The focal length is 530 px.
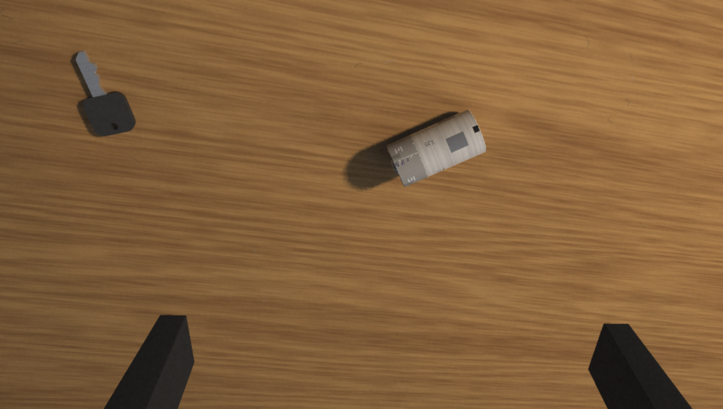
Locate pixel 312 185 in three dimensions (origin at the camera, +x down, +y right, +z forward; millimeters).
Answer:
(-12, -29, 317)

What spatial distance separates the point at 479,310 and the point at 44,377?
311mm

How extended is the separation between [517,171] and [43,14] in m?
0.270

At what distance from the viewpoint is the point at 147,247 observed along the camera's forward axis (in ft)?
1.066

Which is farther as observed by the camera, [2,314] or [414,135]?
[2,314]

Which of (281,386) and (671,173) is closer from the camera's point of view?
(671,173)

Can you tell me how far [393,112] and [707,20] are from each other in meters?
0.182

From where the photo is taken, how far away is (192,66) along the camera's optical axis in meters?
0.273

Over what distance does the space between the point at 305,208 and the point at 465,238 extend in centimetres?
10.8

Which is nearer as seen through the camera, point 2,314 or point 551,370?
point 2,314

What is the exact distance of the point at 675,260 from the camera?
1.258 feet

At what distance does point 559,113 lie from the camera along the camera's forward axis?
0.312 metres

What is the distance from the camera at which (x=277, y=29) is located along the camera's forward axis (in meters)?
0.269

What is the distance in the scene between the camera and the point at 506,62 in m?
0.292

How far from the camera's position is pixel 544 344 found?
1.353ft

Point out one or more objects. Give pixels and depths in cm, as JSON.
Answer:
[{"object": "key", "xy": [104, 102], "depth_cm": 27.3}, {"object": "battery", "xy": [436, 147], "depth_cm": 28.7}]

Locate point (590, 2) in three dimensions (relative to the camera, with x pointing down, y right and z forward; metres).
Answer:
(-0.108, 0.122, 0.281)

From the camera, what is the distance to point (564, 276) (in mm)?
379
